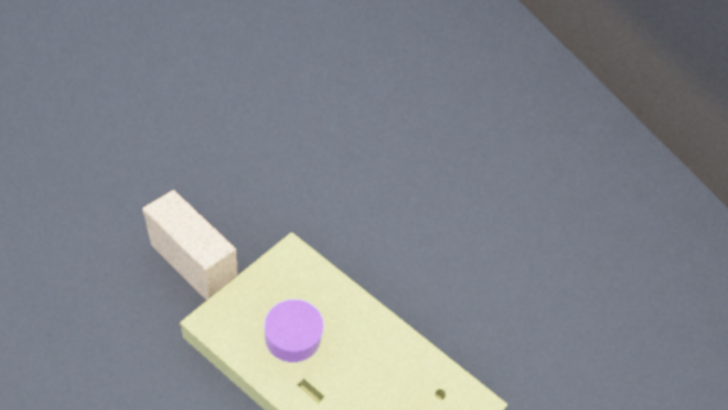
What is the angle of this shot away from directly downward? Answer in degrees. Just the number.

39

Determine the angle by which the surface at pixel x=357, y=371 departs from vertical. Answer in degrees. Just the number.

90

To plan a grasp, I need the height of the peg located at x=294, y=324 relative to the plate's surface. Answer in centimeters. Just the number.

2

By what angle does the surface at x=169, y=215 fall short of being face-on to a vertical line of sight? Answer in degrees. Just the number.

0

